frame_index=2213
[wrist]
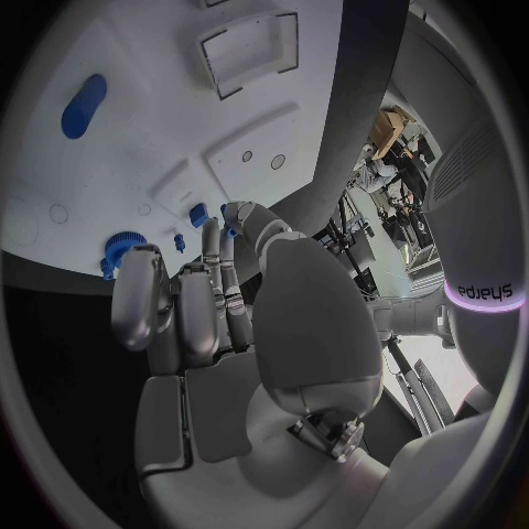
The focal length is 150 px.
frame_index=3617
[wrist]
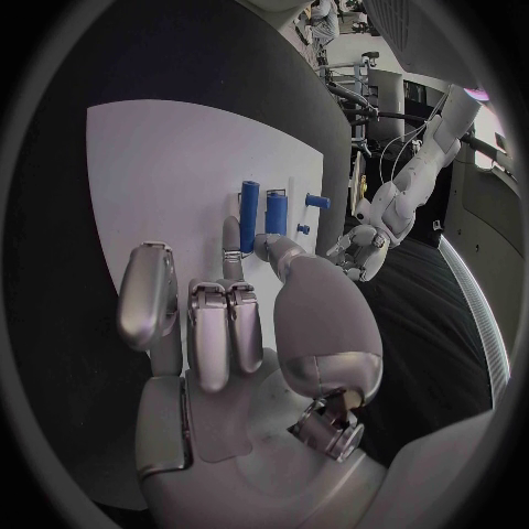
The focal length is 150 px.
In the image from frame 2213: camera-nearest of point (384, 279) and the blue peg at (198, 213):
the blue peg at (198, 213)
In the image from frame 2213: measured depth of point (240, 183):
18.3 cm
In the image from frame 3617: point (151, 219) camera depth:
9.0 cm
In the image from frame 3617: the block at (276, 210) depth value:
15.7 cm
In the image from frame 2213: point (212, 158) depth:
13.1 cm
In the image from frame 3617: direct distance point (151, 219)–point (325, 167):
38.1 cm
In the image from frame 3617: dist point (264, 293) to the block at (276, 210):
11.4 cm
